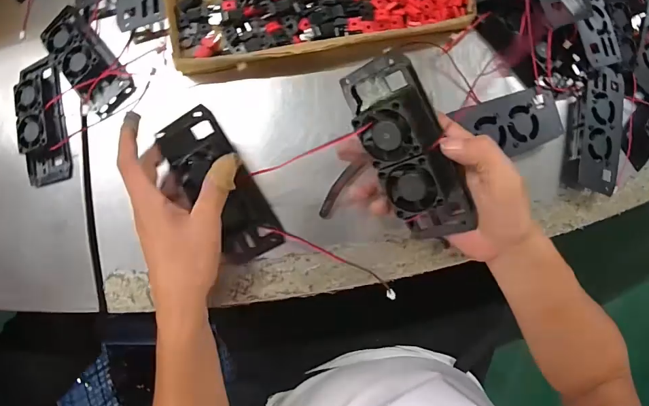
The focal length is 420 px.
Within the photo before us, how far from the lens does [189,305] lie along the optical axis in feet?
0.984

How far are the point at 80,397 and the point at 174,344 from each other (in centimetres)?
80.9

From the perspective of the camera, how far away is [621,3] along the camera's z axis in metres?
0.353

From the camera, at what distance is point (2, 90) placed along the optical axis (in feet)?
1.216

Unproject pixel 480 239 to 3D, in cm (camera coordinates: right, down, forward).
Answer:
(11.9, 3.1, 30.4)

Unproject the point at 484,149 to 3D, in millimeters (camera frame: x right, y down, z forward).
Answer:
(108, -33, 265)

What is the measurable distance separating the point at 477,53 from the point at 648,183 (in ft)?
0.921

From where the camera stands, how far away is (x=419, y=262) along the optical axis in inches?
15.25

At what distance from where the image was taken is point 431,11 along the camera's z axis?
37.4 centimetres

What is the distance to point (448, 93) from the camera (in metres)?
0.393

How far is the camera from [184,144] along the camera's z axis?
1.108 ft

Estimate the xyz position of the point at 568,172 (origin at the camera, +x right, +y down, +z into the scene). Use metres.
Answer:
(0.272, -0.024, 0.408)

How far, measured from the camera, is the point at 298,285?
383 millimetres

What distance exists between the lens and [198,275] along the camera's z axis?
304 millimetres
